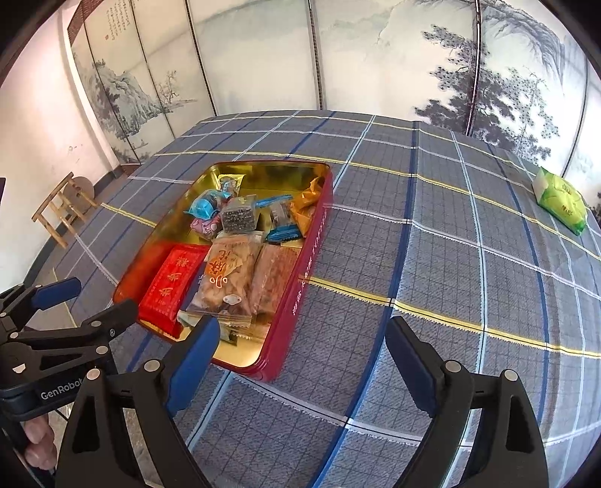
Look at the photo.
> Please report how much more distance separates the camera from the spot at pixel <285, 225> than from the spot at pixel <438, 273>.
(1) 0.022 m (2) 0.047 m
(2) 0.047 m
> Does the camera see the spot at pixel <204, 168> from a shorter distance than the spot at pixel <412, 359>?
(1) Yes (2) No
(2) No
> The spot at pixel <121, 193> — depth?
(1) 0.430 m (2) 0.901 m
(1) 0.430 m
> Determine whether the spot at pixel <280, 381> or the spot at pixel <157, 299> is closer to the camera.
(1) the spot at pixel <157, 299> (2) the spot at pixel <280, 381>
(2) the spot at pixel <280, 381>
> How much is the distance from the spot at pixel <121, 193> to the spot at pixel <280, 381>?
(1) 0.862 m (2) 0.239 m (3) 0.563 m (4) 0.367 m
(3) 0.563 m
